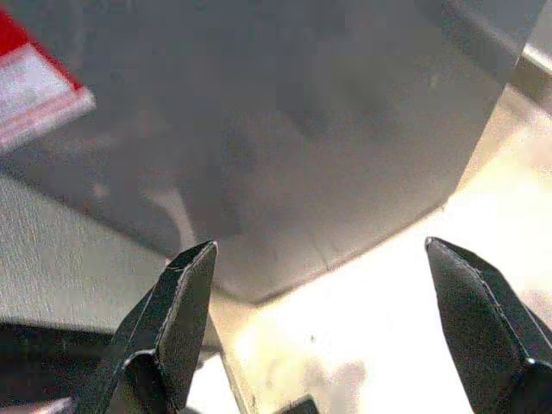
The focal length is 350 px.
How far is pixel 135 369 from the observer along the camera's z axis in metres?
0.07

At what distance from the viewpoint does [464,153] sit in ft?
1.85

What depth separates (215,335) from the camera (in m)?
0.77

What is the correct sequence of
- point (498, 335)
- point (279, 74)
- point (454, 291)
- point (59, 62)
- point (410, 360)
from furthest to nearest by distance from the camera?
point (410, 360)
point (279, 74)
point (59, 62)
point (454, 291)
point (498, 335)

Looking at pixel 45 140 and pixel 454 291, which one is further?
pixel 45 140

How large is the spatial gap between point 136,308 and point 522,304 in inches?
3.28

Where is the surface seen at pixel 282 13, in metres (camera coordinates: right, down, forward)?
(0.002, -0.115, 0.208)

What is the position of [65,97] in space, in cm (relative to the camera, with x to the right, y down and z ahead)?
(-11.9, -6.1, 19.4)

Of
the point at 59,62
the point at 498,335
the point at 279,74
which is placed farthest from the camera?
the point at 279,74

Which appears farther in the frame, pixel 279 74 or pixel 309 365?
pixel 309 365

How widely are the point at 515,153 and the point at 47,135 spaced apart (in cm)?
90.7

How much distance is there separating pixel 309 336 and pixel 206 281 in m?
0.69

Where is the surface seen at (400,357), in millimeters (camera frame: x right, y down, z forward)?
(239, 297, 687)

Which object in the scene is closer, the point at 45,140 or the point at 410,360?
the point at 45,140

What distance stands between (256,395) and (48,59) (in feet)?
2.36

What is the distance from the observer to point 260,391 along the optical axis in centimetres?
72.4

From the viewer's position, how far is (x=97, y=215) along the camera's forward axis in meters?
0.30

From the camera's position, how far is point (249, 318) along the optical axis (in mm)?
786

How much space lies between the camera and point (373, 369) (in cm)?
69.0

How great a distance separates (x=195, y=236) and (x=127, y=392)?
345mm

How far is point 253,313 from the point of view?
0.79m

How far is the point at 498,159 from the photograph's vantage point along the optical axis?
0.80 metres

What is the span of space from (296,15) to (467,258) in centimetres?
18.2
